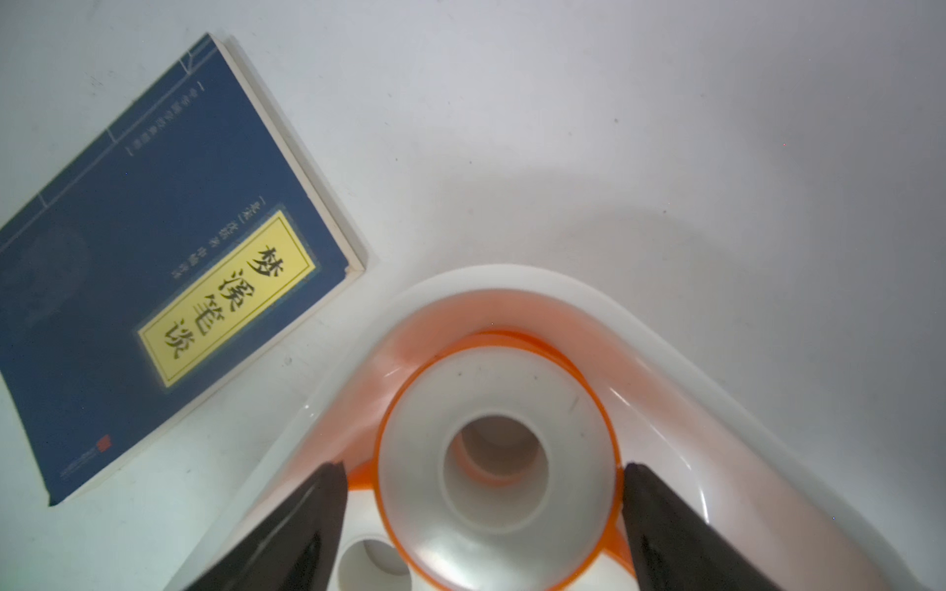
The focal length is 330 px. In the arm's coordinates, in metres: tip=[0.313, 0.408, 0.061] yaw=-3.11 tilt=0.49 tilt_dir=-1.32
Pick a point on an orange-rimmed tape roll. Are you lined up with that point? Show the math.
Orange-rimmed tape roll: at (491, 378)
Going straight down, the gripper lands at: (481, 468)
Gap right in the picture ≈ 0.004 m
Gap up in the picture ≈ 0.028 m
Picture right, in the arm's axes = (cos(yaw), sin(yaw)) = (cos(-3.11), sin(-3.11)) = (-1.000, -0.032)
Picture up, in the arm's axes = (-sin(yaw), cos(yaw)) = (0.032, -1.000)
Move = gap right × picture right + gap up × picture up = 0.004 × (-1.000, -0.032) + 0.028 × (0.032, -1.000) = (-0.003, -0.028) m
Target = tip + move = (0.313, 0.408) + (-0.003, -0.028) = (0.310, 0.380) m
Length of the move = √((-0.003)² + (-0.028)²) = 0.028 m
Lined up (within 0.02 m)? 0.028 ≥ 0.02, so no
